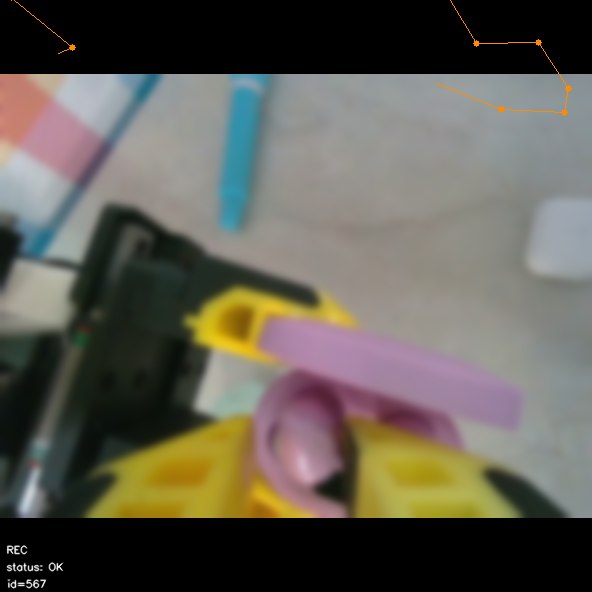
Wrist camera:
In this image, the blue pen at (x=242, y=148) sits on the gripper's left.
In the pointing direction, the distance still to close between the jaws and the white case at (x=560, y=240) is 6.8 inches.
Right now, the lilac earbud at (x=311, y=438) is 0.2 inches from the gripper tips.
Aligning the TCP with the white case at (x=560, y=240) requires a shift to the right.
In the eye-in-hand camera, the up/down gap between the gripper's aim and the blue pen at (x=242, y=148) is 1.7 inches up.
